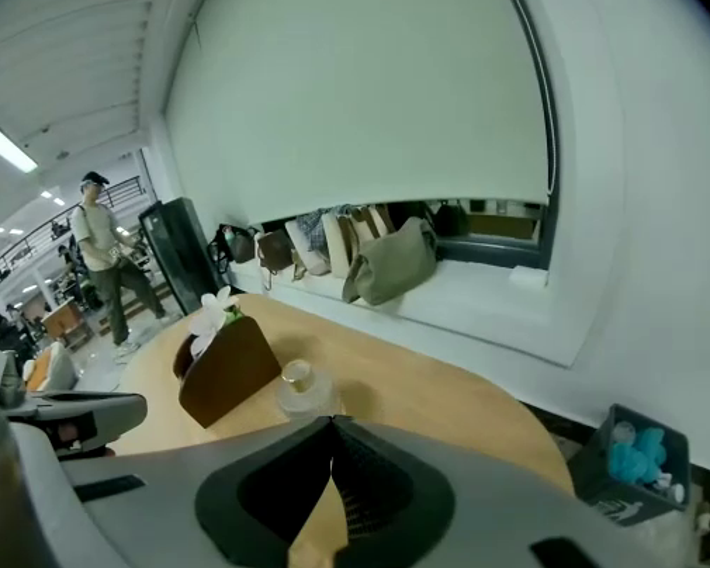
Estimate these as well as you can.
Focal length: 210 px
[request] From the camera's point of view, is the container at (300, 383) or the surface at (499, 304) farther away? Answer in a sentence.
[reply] Between the surface at (499, 304) and the container at (300, 383), the greater distance from the camera belongs to the surface at (499, 304).
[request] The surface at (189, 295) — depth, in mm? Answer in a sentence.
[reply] The distance from the camera to the surface at (189, 295) is 1479mm.
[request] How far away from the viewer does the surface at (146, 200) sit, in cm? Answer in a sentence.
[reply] Along the camera's viewing axis, the surface at (146, 200) is 288.9cm out.
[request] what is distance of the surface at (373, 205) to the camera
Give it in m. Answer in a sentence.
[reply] The range from the camera to the surface at (373, 205) is 0.815m.
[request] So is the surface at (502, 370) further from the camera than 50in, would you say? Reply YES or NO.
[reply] NO
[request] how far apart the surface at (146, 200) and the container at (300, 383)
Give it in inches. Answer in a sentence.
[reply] The straight-line distance between the surface at (146, 200) and the container at (300, 383) is 198.4in.
